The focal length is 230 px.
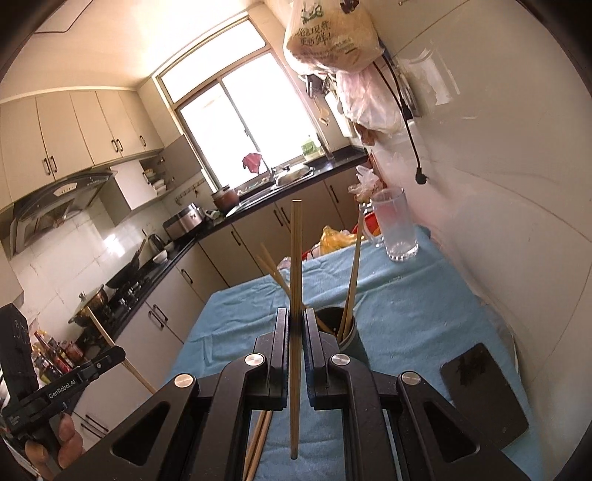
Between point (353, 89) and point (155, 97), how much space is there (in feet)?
7.33

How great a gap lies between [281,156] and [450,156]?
1.76 m

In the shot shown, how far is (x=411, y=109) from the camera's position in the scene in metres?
0.43

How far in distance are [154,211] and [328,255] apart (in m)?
2.10

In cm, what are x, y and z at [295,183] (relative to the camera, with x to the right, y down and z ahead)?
(2.5, -49.6, 149.8)

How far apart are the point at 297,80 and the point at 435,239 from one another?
1714 mm

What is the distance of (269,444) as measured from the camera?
251 mm

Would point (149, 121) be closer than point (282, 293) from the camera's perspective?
No

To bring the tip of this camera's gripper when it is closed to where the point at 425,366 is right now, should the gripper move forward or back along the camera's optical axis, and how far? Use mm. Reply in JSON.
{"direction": "forward", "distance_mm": 126}

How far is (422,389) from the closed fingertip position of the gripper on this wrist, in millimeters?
84

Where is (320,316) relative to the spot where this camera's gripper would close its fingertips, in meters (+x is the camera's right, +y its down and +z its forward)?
(0.040, 0.051, 0.192)

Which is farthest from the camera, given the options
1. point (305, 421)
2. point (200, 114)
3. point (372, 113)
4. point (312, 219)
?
point (200, 114)

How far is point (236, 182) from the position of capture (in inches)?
83.48

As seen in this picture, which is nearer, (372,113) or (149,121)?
(372,113)

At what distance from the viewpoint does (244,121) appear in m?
1.81

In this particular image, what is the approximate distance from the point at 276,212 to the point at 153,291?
0.97m

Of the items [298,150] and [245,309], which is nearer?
[245,309]

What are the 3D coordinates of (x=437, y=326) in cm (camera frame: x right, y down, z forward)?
(23.2, 11.3, 29.7)

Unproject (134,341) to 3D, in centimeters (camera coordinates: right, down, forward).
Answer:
(-81.9, 44.5, 91.0)

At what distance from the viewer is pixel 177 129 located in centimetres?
177.7

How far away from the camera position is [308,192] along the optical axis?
1477 mm

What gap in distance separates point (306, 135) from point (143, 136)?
154.5cm

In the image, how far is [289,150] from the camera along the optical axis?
6.253 ft

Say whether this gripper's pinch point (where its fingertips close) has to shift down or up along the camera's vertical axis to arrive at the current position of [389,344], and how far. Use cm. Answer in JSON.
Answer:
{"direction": "down", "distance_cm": 10.6}

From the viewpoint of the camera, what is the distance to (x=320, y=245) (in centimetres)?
96.3

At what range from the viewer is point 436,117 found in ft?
1.18

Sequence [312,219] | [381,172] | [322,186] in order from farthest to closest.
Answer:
1. [312,219]
2. [322,186]
3. [381,172]
